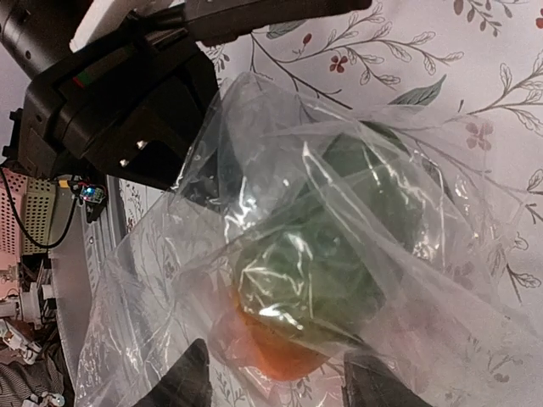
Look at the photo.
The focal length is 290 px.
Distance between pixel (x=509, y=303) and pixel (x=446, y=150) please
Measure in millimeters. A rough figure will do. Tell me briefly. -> The distance of pixel (x=509, y=303) from pixel (x=446, y=150) is about 74 millimetres.
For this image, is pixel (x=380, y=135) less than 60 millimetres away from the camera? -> No.
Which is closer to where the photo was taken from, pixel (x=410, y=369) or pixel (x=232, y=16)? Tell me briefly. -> Out of pixel (x=410, y=369) and pixel (x=232, y=16), closest to the camera is pixel (x=232, y=16).
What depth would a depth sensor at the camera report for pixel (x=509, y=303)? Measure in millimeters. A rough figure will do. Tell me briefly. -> In this image, the depth of pixel (x=509, y=303) is roughly 89 millimetres.
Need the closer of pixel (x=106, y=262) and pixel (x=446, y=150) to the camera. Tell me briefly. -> Between pixel (x=106, y=262) and pixel (x=446, y=150), the one that comes first in depth is pixel (x=446, y=150).
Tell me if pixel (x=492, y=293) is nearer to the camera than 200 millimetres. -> Yes.
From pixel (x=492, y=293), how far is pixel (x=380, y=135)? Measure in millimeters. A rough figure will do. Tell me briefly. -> The real-world distance between pixel (x=492, y=293) and pixel (x=380, y=135) is approximately 91 millimetres.
